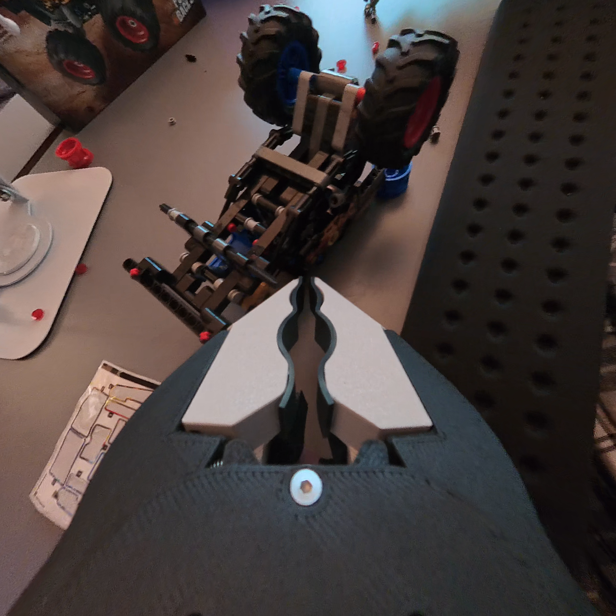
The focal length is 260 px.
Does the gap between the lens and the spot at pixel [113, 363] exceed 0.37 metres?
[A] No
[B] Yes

[A]

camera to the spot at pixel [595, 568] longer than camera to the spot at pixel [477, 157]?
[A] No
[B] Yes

[A]

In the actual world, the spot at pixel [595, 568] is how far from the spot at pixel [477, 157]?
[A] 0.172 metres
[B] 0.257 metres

[B]

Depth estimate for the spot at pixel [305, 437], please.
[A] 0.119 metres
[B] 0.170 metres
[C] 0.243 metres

[B]

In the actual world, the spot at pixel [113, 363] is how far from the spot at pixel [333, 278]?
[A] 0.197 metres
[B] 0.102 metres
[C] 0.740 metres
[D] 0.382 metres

[A]

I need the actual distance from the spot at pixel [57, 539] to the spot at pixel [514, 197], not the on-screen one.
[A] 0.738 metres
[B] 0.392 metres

[B]

